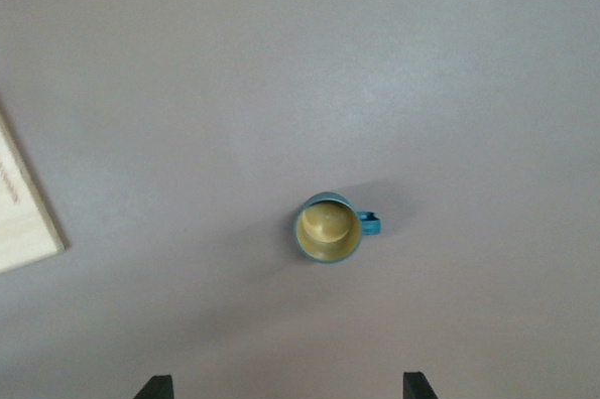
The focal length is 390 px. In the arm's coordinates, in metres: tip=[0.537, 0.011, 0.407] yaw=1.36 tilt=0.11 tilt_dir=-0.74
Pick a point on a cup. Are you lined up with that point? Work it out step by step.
Cup: at (328, 227)
Going straight down, the gripper lands at: (321, 219)
Error right in the image ≈ 0.010 m
Error up in the image ≈ -0.011 m
Image right, in the arm's axes = (cos(yaw), sin(yaw)) = (cos(1.36), sin(1.36)) = (0.209, 0.978)
Image up, in the arm's axes = (-sin(yaw), cos(yaw)) = (-0.978, 0.209)
Move = error right · image right + error up · image up = 0.010 · (0.209, 0.978) + (-0.011) · (-0.978, 0.209) = (0.013, 0.007) m
Goal = tip + move = (0.537, 0.011) + (0.013, 0.007) = (0.550, 0.018) m
Distance to move = √(0.013² + 0.007²) = 0.015 m
Lined up (within 0.02 m)? 0.015 < 0.02, so yes
